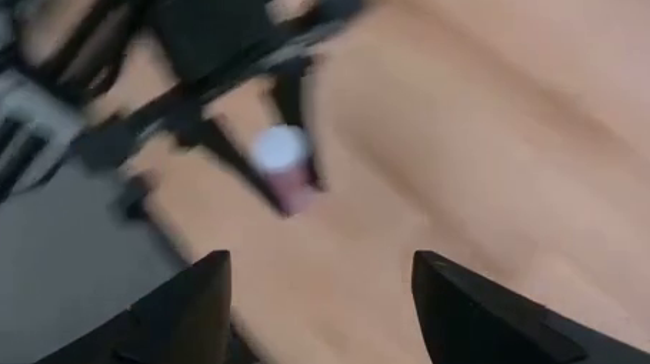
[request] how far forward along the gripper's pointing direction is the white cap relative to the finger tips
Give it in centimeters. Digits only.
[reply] 15.5
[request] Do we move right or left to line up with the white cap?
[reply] left
